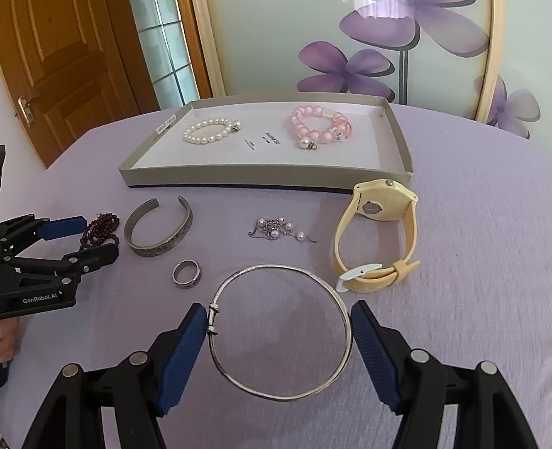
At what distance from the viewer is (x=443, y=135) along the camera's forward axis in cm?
27.6

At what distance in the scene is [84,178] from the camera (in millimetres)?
313

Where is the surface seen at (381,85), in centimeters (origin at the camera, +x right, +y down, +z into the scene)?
(29.5, -39.8, 60.4)

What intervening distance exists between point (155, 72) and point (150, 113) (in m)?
1.782

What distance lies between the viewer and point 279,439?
0.313 feet

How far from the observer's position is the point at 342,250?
172mm

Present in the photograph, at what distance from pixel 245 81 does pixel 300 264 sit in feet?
2.322

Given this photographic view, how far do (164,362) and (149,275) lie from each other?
121 millimetres

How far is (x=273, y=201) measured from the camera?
8.43 inches

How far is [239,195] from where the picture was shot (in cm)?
22.4

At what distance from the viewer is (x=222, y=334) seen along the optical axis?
5.52 inches

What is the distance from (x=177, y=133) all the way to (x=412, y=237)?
32.4cm

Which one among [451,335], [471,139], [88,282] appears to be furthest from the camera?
[471,139]

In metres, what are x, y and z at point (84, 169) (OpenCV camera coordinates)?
(-0.325, -0.099, 0.338)

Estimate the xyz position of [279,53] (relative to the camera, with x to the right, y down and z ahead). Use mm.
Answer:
(9, -482, 606)

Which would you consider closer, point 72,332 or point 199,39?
point 72,332

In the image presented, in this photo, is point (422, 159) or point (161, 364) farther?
point (422, 159)

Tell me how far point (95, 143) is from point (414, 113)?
59.1 centimetres

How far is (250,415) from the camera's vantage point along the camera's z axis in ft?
0.348

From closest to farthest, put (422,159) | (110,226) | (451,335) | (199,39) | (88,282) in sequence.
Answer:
1. (451,335)
2. (88,282)
3. (110,226)
4. (422,159)
5. (199,39)

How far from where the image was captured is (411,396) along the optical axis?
0.177 feet

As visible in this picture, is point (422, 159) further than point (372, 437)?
Yes

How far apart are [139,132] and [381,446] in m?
0.505
